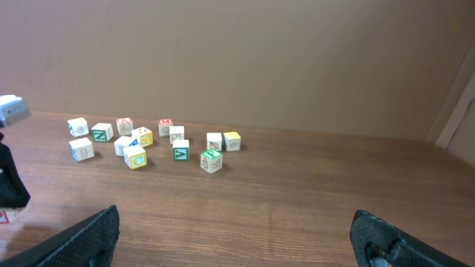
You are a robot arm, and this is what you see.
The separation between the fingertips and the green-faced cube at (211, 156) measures 13.5 inches.
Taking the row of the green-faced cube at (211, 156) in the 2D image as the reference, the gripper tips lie below it.
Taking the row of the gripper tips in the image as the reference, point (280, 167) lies above it.
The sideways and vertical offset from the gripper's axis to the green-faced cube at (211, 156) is 1.7 inches left and 5.8 inches down.
